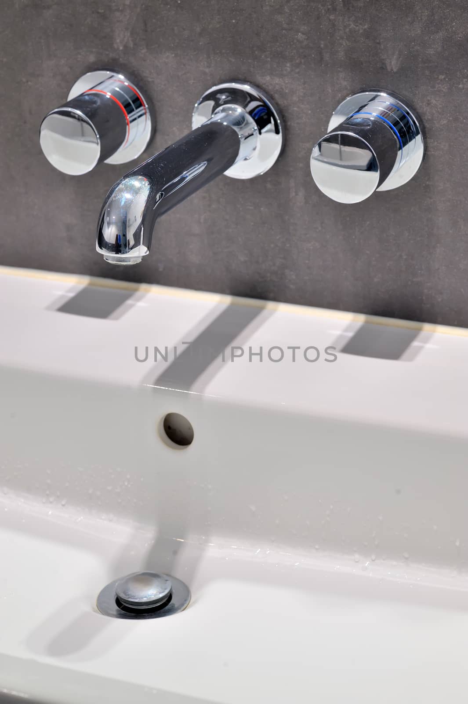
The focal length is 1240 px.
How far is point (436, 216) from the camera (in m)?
0.875
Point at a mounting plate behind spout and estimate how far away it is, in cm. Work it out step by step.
Position in the image: (256, 113)
Opposite edges: (219, 84), (273, 163)
Apparent size = sqrt((273 - 219)**2 + (163 - 84)**2) = 96 px
True size ~ 6.9 cm
Depth = focal length * true size / apparent size = 1240 * 6.9 / 96 = 89.1 cm
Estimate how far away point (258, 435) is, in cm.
84.5
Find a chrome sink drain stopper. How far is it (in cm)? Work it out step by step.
Position in the image: (143, 596)
Opposite edges: (97, 600), (190, 593)
Apparent size = sqrt((190 - 97)**2 + (600 - 593)**2) = 93 px
True size ~ 6.2 cm
Depth = focal length * true size / apparent size = 1240 * 6.2 / 93 = 82.7 cm
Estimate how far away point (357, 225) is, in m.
0.900
